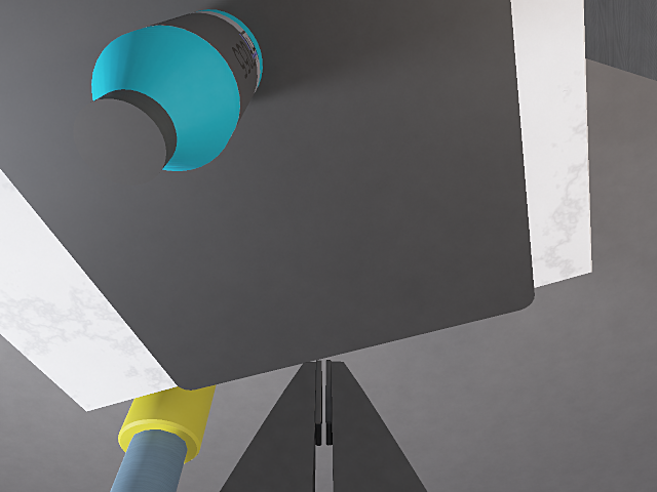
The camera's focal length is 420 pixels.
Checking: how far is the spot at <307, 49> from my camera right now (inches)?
10.7 inches
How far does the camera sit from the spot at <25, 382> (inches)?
54.9 inches
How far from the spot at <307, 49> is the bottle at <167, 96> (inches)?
5.7 inches
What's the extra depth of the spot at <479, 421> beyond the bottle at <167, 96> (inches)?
55.2 inches
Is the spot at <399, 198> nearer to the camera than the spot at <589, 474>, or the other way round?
the spot at <399, 198>
